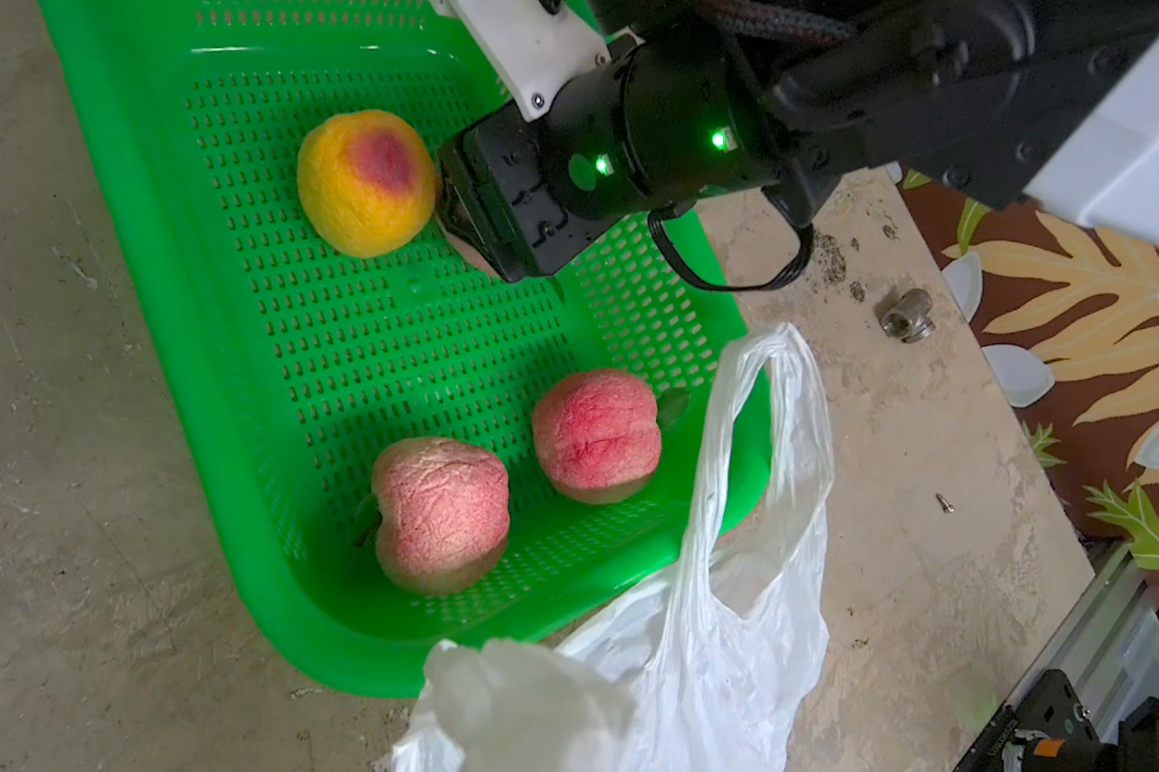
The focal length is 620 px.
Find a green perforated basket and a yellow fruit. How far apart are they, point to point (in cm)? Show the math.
Green perforated basket: pixel (238, 15), depth ≈ 34.0 cm
Yellow fruit: pixel (368, 181), depth ≈ 30.5 cm
Offset across the image ≈ 12.8 cm
Depth offset = 34.0 − 30.5 = 3.5 cm
Total distance = √(offset across the image² + depth offset²) = √(12.8² + 3.5²) = 13.3 cm
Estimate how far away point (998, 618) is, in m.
0.523
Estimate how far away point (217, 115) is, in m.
0.341
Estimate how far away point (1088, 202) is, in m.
0.159
